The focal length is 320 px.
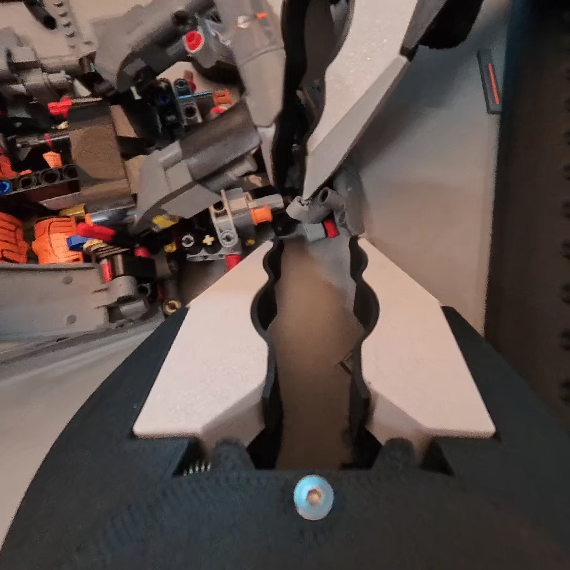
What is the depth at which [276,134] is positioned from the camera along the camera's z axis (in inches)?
4.95

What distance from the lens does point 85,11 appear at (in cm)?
19.8

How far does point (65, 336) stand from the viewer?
0.368 ft

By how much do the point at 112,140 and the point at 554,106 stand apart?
0.220 metres

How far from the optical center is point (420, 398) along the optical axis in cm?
6.6

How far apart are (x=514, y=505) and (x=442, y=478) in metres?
0.012

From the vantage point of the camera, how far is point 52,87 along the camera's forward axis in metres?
0.144

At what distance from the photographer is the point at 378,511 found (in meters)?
0.048

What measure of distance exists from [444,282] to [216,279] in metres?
0.115

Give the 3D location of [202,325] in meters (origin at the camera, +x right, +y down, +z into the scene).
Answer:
(-0.022, 0.011, 0.090)

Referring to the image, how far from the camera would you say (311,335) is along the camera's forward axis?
153 mm

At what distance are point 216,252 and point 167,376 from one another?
7.5 centimetres

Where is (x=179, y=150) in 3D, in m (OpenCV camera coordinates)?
(-0.031, -0.041, 0.100)

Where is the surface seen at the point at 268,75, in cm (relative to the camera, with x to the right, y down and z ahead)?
(-0.4, -5.9, 9.0)

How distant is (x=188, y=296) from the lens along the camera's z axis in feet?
0.517

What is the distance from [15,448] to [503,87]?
313 mm

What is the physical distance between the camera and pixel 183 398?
71mm
